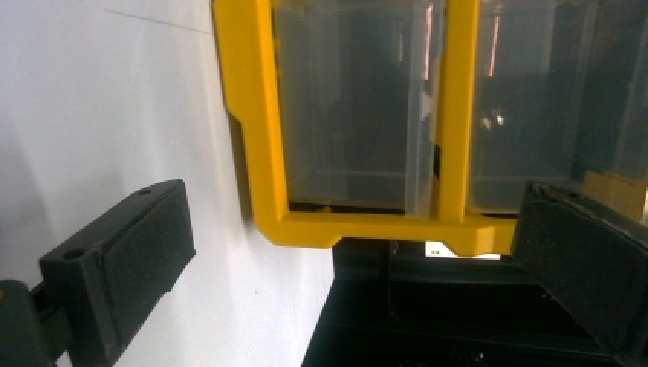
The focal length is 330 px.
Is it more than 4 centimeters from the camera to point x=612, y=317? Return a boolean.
True
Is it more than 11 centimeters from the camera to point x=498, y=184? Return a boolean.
True
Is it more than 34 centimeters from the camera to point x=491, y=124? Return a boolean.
False
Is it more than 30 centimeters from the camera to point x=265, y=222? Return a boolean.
False
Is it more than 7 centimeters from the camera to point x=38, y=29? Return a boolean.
True
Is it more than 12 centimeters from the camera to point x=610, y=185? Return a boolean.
True
